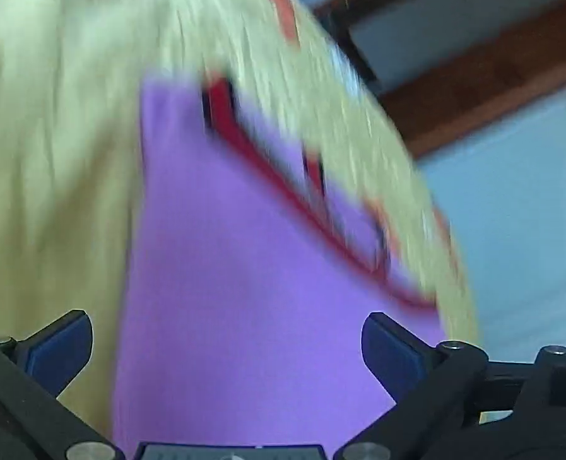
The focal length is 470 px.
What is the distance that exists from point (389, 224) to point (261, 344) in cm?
38.6

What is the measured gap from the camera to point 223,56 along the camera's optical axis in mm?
368

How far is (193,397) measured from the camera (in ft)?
0.63

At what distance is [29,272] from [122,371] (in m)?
0.05

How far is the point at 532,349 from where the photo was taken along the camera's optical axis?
3.403 ft

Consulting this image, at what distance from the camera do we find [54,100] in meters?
0.20

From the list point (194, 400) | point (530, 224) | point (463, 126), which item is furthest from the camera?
point (463, 126)

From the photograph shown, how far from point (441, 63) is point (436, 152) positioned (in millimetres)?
1355

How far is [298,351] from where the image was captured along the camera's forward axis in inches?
11.07

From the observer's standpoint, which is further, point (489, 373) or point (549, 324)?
point (549, 324)

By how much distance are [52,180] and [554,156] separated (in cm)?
155.6

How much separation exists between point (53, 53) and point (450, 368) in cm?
22.0

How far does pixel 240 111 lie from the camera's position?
0.32 metres

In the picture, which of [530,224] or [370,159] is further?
[530,224]

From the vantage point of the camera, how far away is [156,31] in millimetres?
292

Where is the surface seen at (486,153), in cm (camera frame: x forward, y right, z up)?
(156.1, 73.5, 26.2)

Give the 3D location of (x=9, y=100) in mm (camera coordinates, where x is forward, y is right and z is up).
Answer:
(173, -117, 55)

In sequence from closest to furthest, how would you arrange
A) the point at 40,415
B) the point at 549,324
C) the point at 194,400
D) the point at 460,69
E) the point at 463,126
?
the point at 40,415, the point at 194,400, the point at 549,324, the point at 463,126, the point at 460,69

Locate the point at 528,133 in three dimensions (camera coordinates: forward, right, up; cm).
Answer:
(148.5, 87.9, 32.7)

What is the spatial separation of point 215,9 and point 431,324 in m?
0.44

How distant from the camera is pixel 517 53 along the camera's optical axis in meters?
2.34

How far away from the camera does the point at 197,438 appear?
0.614 ft

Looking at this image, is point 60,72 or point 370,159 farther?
point 370,159
